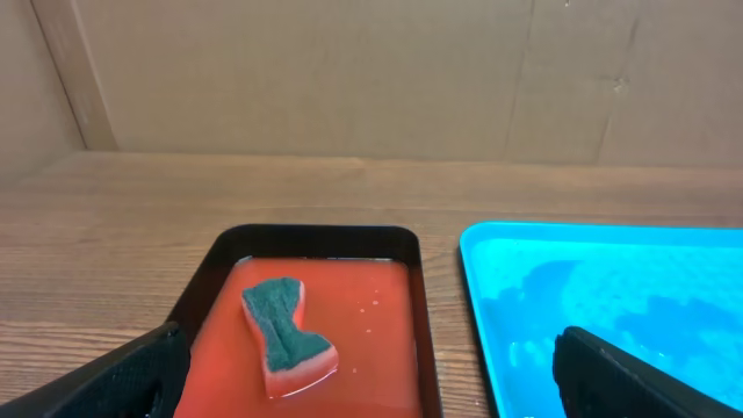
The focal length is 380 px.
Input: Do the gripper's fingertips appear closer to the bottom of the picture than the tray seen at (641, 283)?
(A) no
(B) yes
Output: (B)
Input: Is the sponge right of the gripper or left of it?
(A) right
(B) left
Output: (B)
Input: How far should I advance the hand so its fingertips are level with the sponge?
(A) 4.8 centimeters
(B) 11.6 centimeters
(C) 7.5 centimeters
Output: (B)
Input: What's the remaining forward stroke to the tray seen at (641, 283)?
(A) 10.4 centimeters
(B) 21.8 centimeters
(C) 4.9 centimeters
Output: (B)
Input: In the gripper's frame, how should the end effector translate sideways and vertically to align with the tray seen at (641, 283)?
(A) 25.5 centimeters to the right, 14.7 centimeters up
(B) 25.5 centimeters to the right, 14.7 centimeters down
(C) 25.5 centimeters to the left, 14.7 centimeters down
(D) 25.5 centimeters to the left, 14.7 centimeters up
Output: (B)
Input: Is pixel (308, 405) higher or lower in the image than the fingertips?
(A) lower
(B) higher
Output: (A)
